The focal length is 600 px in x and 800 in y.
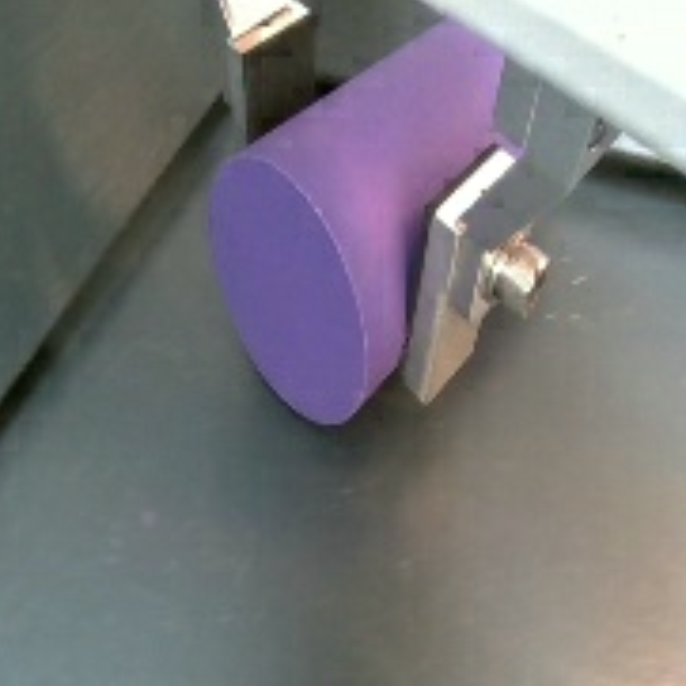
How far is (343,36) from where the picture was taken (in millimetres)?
225

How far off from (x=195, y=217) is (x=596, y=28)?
5.72 inches

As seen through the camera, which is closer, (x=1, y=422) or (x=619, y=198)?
(x=1, y=422)

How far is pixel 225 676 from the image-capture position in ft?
0.376

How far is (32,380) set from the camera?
0.498 feet

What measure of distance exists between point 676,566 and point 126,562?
12.3 cm

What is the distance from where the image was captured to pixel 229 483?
0.139 metres

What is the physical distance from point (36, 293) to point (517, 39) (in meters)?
0.128

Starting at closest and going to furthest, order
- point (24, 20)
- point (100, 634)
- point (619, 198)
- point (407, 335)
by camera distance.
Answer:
1. point (100, 634)
2. point (407, 335)
3. point (24, 20)
4. point (619, 198)

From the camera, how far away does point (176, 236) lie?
7.33 inches

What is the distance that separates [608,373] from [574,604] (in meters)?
0.057

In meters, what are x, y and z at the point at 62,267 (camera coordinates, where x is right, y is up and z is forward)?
(-0.076, 0.015, 0.158)

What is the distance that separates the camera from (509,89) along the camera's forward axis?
0.340 feet

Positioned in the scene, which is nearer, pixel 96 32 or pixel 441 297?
pixel 441 297

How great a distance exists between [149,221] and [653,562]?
0.516ft

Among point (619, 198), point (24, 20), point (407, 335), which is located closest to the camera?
point (407, 335)

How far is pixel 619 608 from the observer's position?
0.128 m

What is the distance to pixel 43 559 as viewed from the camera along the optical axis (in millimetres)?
125

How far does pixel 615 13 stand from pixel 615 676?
0.321 feet

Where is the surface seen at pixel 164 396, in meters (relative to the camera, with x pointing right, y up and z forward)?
(-0.046, -0.010, 0.152)

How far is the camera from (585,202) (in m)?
0.207

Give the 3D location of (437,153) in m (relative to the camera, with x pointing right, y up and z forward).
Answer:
(0.022, 0.033, 0.141)

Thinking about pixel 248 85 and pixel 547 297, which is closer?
pixel 248 85
